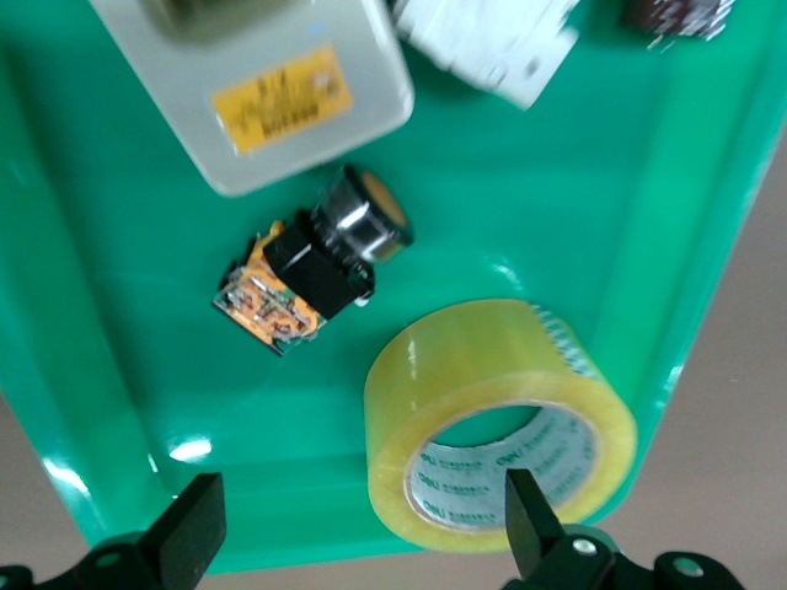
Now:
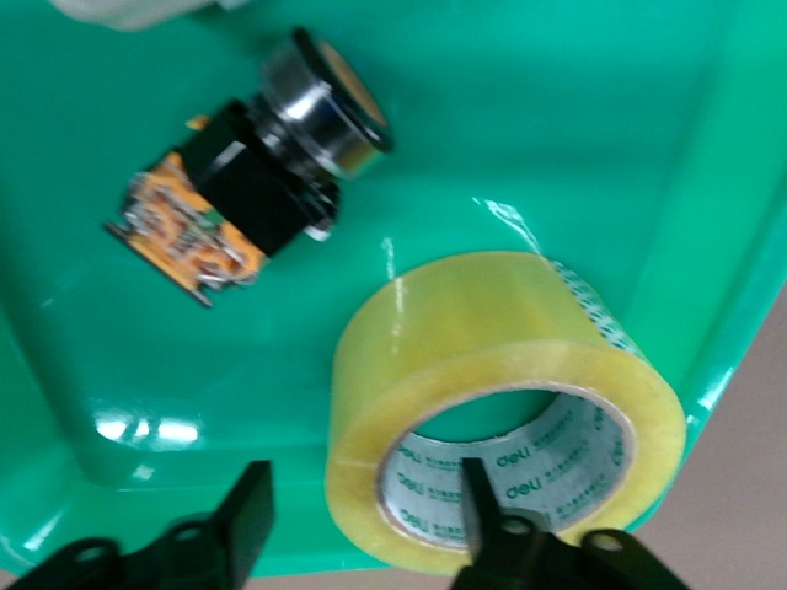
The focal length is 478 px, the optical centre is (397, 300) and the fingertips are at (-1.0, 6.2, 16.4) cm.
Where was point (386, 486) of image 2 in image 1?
[412, 483]
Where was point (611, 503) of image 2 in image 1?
[587, 489]
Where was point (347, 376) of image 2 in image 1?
[380, 400]
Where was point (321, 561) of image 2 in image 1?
[359, 547]
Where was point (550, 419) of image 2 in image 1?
[537, 426]
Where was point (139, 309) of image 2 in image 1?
[218, 355]
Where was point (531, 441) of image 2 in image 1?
[523, 444]
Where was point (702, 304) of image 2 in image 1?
[646, 332]
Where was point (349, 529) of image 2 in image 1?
[386, 516]
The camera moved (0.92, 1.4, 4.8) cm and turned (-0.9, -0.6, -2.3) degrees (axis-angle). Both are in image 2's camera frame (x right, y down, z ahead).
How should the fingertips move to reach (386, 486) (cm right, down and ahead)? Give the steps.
Match in image 1: (412, 483)
Lens distortion: small
Corrected for the turn = (412, 483) rotated by (0.9, 0.6, 2.3) degrees = (410, 475)
Shift in x = 410 - 386 = 24 px
Pixels from centre = 410 - 397 = 13 px
Depth = (focal length · move right - pixels from centre · move ahead) / shift = (478 · 0.92 - 13 · 4.8) / 24 = (439.76 - 62.4) / 24 = 377.36 / 24 = 15.7 cm
Right of the camera = (x - centre x) · depth / focal length = (386 - 397) · 15.7 / 478 = -0.4 cm
Down from the camera = (y - centre y) · depth / focal length = (486 - 300) · 15.7 / 478 = 6.1 cm
Offset = (right, down, depth) - fingertips = (-0.4, 6.1, 15.7) - (-1.0, 6.2, 16.4) = (0.6, -0.1, -0.7) cm
Between the fingers? yes
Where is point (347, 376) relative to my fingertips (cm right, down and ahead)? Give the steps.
Match in image 1: (380, 400)
Lens distortion: small
Corrected for the turn = (380, 400) rotated by (0.9, 0.6, 2.3) degrees = (381, 391)
Shift in x = 381 - 347 = 34 px
Pixels from centre = 381 - 397 = -16 px
Depth = (focal length · move right - pixels from centre · move ahead) / shift = (478 · 0.92 - (-16) · 4.8) / 34 = (439.76 - (-76.8)) / 34 = 516.56 / 34 = 15.2 cm
Right of the camera = (x - centre x) · depth / focal length = (347 - 397) · 15.2 / 478 = -1.6 cm
Down from the camera = (y - centre y) · depth / focal length = (376 - 300) · 15.2 / 478 = 2.4 cm
Offset = (right, down, depth) - fingertips = (-1.6, 2.4, 15.2) - (-1.0, 6.2, 16.4) = (-0.6, -3.8, -1.2) cm
Between the fingers? no
